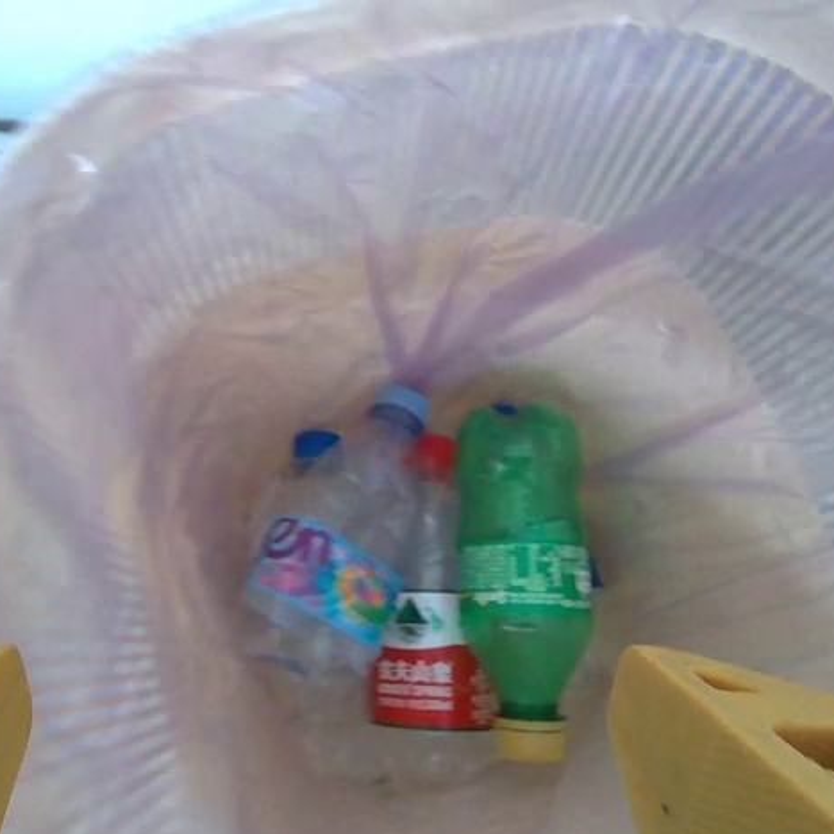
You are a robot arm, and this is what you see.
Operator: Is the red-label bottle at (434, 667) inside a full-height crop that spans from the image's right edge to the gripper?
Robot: Yes.
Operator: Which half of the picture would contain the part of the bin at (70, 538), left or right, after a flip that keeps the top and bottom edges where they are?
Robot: Right.
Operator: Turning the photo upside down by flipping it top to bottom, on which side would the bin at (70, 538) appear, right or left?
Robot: Left.
